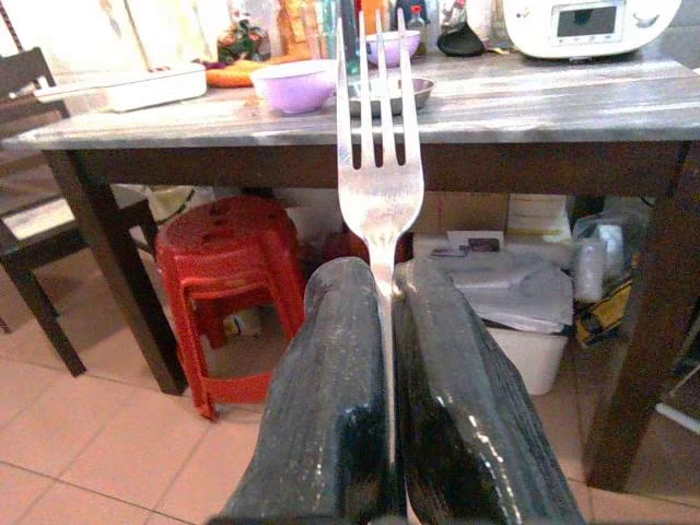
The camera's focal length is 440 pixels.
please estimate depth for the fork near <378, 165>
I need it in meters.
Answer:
0.134 meters.
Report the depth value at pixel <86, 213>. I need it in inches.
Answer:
34.7 inches.
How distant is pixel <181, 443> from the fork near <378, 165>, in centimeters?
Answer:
109.2 centimeters.
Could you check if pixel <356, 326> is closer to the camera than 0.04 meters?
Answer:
Nope.
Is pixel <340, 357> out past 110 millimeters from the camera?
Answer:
Nope.
